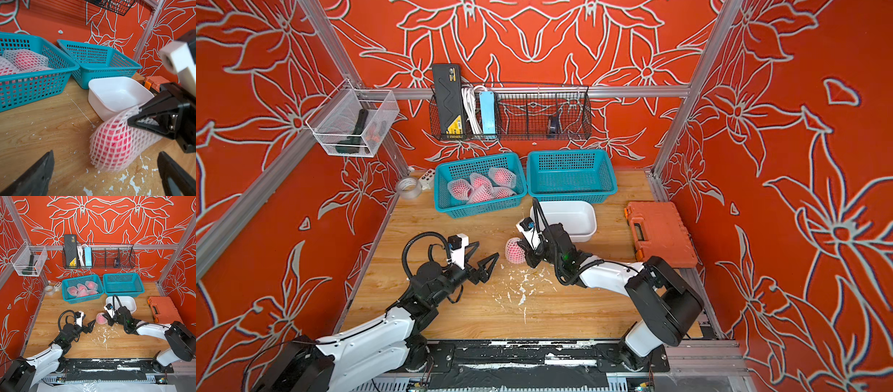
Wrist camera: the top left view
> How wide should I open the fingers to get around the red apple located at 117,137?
6.0cm
